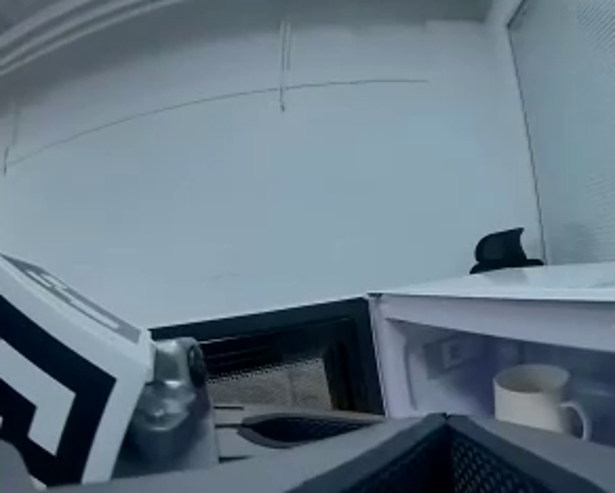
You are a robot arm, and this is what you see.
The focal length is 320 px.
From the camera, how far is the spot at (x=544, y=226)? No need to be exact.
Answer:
1.4 metres.
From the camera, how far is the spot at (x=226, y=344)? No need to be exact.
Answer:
0.4 metres.
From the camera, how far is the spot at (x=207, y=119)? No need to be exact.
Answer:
2.2 metres.
